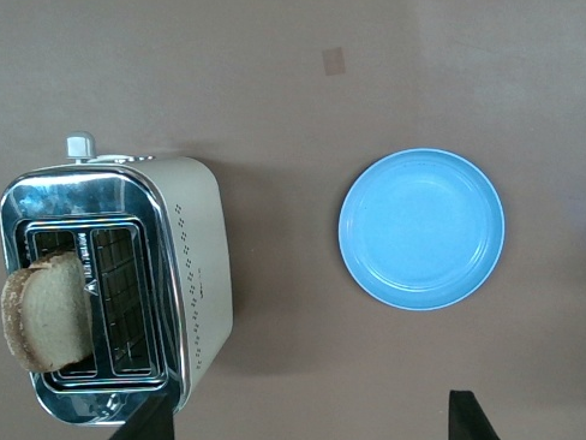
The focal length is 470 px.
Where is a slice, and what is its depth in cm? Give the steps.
Position in the image: (45, 301)
Endpoints: (36, 262), (57, 369)
Span in pixels = sqrt((57 - 36)^2 + (369 - 262)^2) = 109 px
Actual span: about 9.6 cm
Distance = focal length * actual span / span in pixels = 470 * 9.6 / 109 = 41.4 cm
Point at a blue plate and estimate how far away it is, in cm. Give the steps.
Position in the image: (420, 214)
Endpoints: (339, 229), (503, 229)
Span in pixels = 503 - 339 = 164 px
Actual span: about 19.8 cm
Distance = focal length * actual span / span in pixels = 470 * 19.8 / 164 = 56.7 cm
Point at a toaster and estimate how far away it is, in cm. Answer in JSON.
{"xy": [141, 220], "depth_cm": 40.1}
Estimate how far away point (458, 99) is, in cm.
55.2
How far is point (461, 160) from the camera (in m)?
0.54
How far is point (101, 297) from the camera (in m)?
0.42
